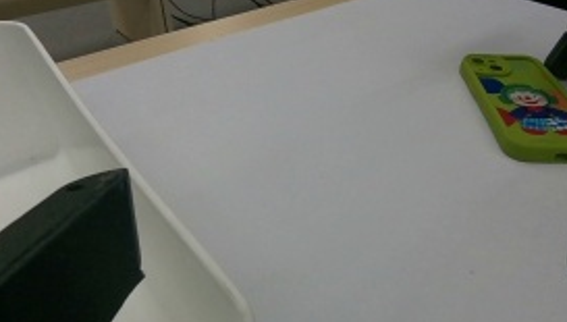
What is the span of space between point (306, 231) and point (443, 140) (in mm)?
142

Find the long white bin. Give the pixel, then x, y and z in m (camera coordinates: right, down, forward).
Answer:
(11, 161), at (-0.181, 0.000, 0.313)

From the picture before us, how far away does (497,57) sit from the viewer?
1.375ft

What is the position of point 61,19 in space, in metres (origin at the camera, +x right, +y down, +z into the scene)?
(-1.126, -0.723, 2.358)

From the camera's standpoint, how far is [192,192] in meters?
0.294

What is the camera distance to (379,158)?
31.8 cm

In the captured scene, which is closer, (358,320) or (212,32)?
(358,320)

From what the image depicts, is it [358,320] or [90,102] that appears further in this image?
[90,102]

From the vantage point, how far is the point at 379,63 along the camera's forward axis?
441mm

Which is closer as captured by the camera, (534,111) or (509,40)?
(534,111)

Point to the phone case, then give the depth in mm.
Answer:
[530, 106], 345 mm

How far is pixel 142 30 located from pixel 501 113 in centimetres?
186.9

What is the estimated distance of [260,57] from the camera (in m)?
0.455

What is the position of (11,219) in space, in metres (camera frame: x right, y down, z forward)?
(-0.160, 0.034, 0.279)

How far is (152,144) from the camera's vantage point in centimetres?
33.8

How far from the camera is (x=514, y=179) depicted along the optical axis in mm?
297

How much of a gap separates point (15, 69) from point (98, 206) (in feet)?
0.844

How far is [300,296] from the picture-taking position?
0.229m

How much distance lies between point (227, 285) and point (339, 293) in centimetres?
12.2
